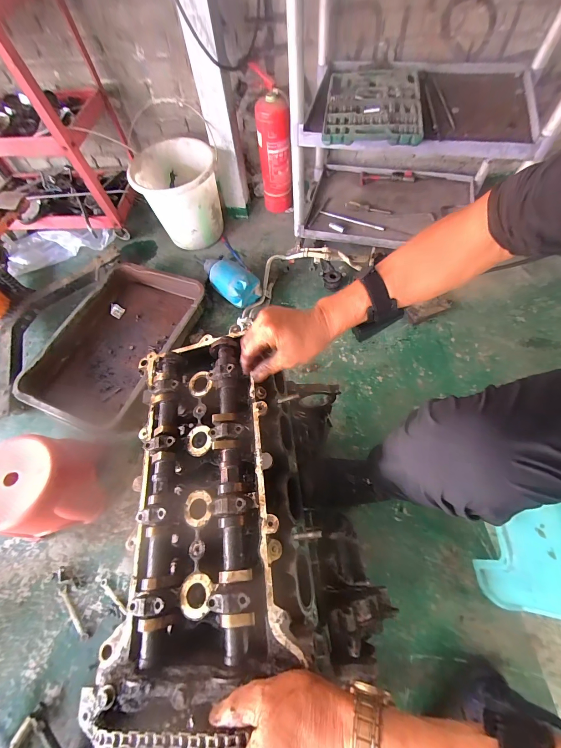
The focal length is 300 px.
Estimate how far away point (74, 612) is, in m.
0.744
